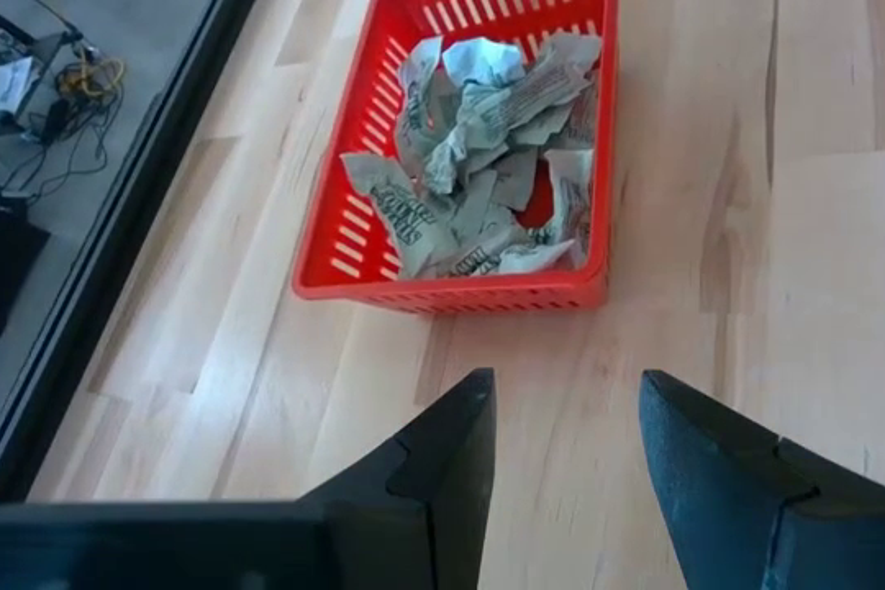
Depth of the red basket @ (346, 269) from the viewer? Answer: ~206 millimetres
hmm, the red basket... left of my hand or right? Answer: left
